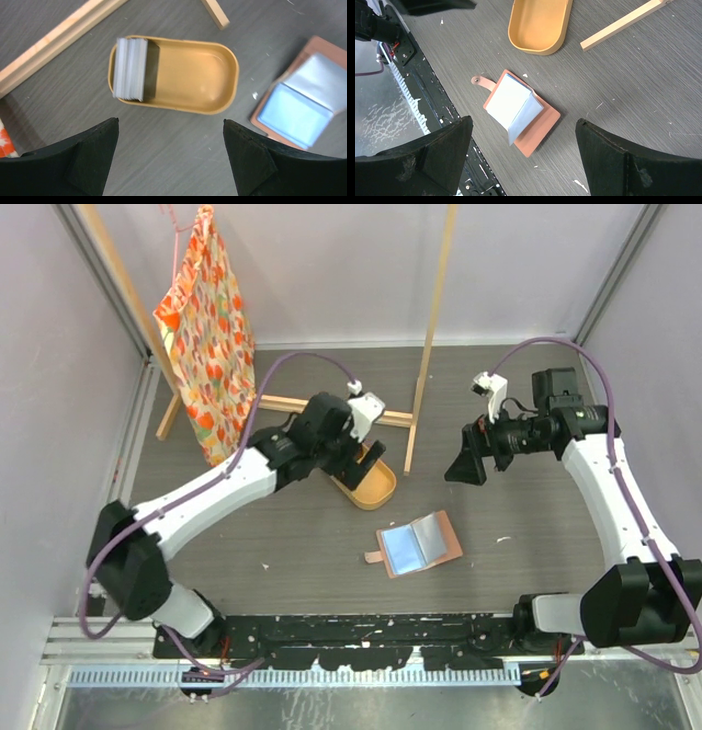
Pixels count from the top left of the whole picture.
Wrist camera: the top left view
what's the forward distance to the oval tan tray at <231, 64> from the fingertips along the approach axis Roughly 12.7 centimetres.
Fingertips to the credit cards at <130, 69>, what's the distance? The fingertips are 13.2 centimetres from the credit cards at <130, 69>.
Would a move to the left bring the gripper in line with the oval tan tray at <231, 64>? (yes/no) no
